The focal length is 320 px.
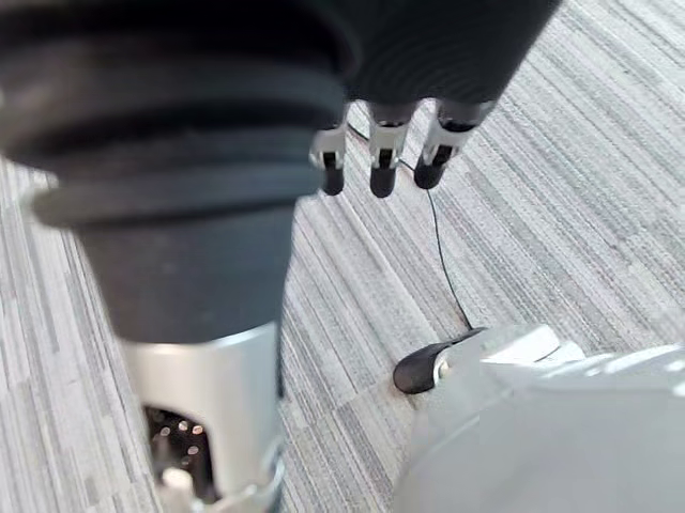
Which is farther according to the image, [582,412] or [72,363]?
[72,363]

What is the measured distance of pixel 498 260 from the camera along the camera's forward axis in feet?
1.85

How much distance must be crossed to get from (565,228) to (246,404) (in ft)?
2.04

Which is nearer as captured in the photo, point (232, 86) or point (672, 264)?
point (232, 86)

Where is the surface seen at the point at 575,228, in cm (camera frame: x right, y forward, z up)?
(40.5, 53.9, 6.8)

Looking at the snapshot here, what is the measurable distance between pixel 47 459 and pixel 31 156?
1.08 m

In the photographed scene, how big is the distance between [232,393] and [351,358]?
53.2 centimetres

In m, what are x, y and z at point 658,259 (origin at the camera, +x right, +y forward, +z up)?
(0.508, 0.496, 0.015)

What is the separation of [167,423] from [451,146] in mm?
166

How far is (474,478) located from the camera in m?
0.22

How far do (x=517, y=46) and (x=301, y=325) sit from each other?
2.027 feet

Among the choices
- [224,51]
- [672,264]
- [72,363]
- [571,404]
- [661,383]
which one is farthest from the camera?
[72,363]

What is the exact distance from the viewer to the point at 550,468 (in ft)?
0.60

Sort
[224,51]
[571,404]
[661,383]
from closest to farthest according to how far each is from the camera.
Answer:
[224,51], [661,383], [571,404]

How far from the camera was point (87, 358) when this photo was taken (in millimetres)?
808

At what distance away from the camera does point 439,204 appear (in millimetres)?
615

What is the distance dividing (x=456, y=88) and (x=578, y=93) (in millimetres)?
724

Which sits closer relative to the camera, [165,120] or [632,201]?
[165,120]

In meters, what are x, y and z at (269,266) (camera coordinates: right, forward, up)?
(-0.017, 0.084, 0.001)

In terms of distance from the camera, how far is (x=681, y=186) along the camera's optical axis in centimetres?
50.6

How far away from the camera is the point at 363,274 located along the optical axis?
0.63 m

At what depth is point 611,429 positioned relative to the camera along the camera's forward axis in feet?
0.57

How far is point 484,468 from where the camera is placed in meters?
0.22
